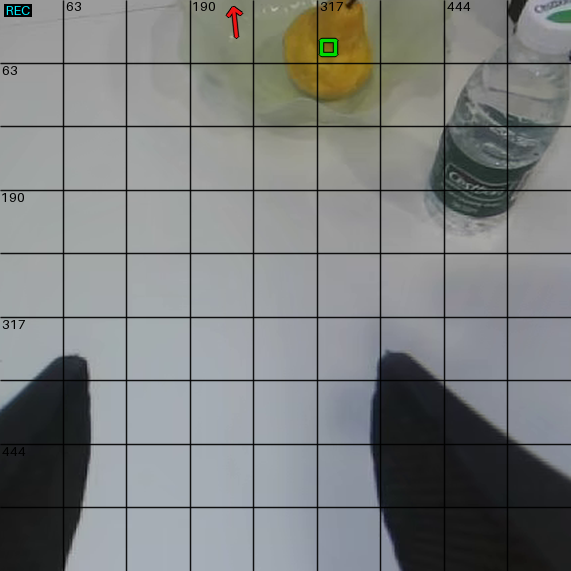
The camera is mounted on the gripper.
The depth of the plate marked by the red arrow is 22.6 in.
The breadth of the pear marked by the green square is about 2.6 in.
